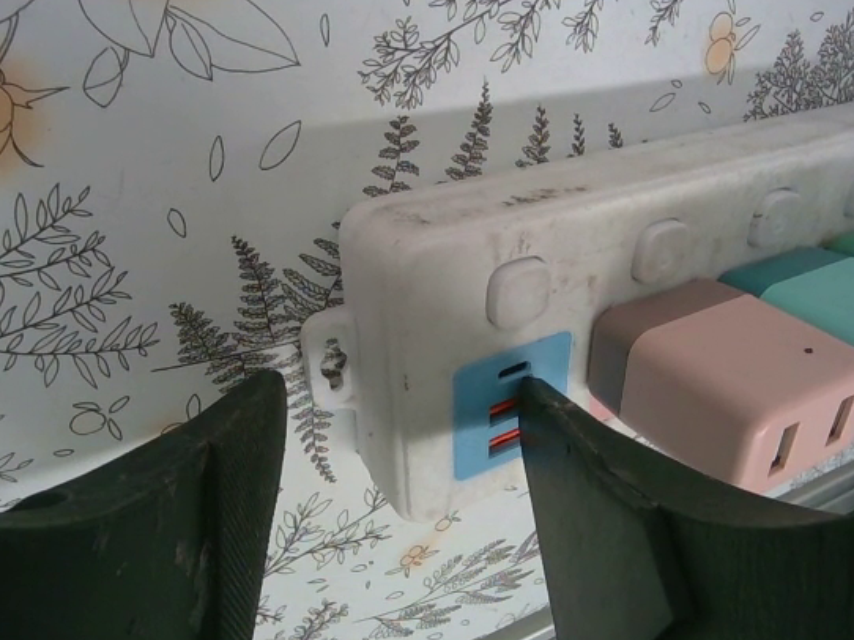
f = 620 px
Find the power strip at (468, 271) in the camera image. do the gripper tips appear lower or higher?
lower
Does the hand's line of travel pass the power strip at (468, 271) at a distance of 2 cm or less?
no
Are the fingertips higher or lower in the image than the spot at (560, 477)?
higher
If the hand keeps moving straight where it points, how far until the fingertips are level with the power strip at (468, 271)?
0.2 in
